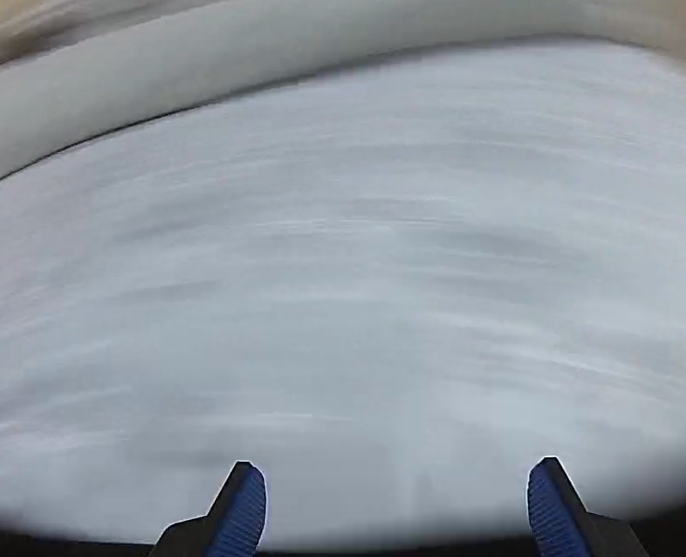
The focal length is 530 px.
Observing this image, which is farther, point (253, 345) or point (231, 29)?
point (231, 29)

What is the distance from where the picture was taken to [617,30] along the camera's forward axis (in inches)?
26.22

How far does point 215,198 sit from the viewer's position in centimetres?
49.2

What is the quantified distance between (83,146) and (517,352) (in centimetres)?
77.6

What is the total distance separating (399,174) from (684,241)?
23.6 cm

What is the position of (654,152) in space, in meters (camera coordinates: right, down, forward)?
(0.263, -0.116, 0.394)

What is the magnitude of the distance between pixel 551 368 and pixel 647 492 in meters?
0.08

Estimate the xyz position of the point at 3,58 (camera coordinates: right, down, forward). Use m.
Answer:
(-0.856, -0.570, 1.048)

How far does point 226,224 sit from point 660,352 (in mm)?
346

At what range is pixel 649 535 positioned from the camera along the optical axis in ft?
0.57

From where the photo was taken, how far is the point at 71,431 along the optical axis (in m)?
0.30

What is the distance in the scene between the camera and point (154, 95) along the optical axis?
75.2 cm

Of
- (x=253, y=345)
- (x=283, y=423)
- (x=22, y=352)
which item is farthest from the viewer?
(x=22, y=352)

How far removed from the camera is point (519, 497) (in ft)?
0.68

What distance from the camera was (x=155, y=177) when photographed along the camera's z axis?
22.86 inches

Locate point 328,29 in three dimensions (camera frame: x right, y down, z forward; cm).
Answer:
(-2.7, -35.4, 70.0)

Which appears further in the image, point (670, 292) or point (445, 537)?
point (670, 292)

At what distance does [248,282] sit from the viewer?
37.5 cm

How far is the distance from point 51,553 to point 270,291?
0.22 meters

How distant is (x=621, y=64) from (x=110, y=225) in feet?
2.05

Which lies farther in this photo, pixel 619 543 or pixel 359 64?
pixel 359 64

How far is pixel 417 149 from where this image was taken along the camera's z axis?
47.3 centimetres

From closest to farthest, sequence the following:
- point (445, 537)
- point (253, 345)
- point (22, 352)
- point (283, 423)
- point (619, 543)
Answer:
point (619, 543) < point (445, 537) < point (283, 423) < point (253, 345) < point (22, 352)
